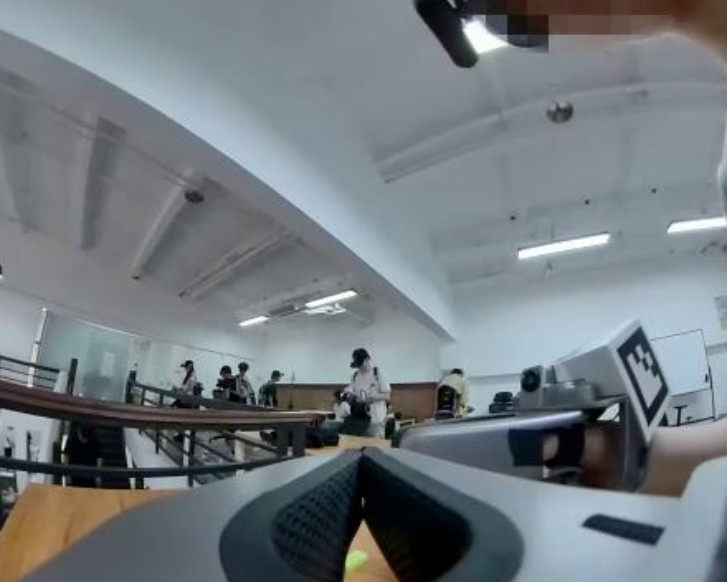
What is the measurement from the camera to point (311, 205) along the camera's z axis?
1.52 m

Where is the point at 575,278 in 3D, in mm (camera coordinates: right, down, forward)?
(3640, -328, 3580)

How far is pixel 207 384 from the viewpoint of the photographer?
4.90 m

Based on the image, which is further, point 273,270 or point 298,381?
point 298,381

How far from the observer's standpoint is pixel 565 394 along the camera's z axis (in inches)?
5.04

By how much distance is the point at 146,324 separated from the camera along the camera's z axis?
424.6 cm

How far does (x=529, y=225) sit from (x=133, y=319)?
23.939ft

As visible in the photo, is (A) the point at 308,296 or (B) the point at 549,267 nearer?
(B) the point at 549,267

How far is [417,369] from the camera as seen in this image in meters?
4.43

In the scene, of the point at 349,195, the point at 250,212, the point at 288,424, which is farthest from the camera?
the point at 250,212

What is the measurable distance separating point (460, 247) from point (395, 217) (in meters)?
1.56

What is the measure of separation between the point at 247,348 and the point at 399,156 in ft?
17.63

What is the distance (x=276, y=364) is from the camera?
584.4cm

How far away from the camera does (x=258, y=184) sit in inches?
48.48

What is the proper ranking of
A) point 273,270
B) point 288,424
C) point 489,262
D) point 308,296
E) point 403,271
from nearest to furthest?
point 288,424 < point 403,271 < point 489,262 < point 273,270 < point 308,296

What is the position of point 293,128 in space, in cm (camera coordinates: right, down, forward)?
(-45.8, -110.5, 152.9)

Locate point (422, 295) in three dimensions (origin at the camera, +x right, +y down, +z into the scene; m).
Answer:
(0.702, 0.041, 2.950)

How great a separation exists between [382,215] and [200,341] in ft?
16.94

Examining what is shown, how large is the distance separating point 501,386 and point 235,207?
482.5 cm

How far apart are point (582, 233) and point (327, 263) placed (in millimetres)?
4072

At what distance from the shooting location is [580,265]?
356.4 centimetres

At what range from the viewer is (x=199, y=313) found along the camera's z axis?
5.31m

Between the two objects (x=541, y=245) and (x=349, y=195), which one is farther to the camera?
(x=541, y=245)
